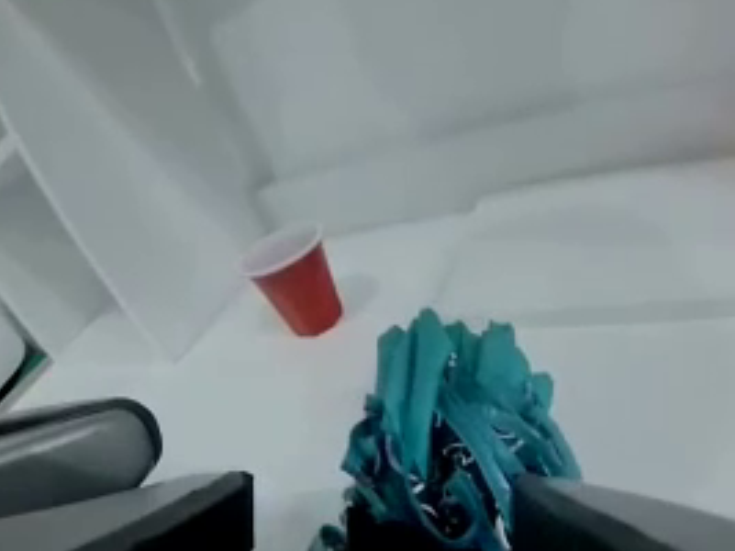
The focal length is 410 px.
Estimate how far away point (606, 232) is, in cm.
30.8
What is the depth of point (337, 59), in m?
0.423
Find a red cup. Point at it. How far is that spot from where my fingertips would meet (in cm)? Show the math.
Where the fingertips would meet: pixel (341, 464), depth ≈ 10.7 cm
Red cup: pixel (295, 282), depth ≈ 32.8 cm
Ahead = object depth − fingertip depth = 32.8 − 10.7 = 22.1 cm
Right of the fingertips ≈ -5.0 cm
Down from the fingertips ≈ -4.2 cm
Straight-line distance = √(ahead² + right² + down²) = √(22.1² + (-5.0)² + (-4.2)²) = 23.0 cm
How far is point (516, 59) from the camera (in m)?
0.367
